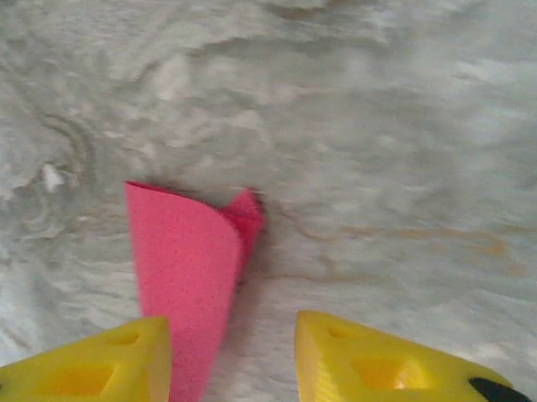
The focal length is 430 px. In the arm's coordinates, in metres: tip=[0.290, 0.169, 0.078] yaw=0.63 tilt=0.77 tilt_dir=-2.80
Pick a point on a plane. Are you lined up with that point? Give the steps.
Plane: at (189, 272)
Where the gripper would land, going straight down: (366, 246)
Gap right in the image: about -0.079 m
Gap up in the image: about -0.033 m
Image right, in the arm's axes = (cos(yaw), sin(yaw)) = (cos(0.63), sin(0.63)) = (0.808, 0.589)
Image up, in the arm's axes = (-sin(yaw), cos(yaw)) = (-0.589, 0.808)
Move = gap right * image right + gap up * image up = -0.079 * (0.808, 0.589) + (-0.033) * (-0.589, 0.808) = (-0.044, -0.073) m
Goal = tip + move = (0.290, 0.169) + (-0.044, -0.073) = (0.246, 0.096) m
Distance to move = sqrt((-0.044)^2 + (-0.073)^2) = 0.085 m
Lined up (within 0.02 m)? 0.085 >= 0.02, so no
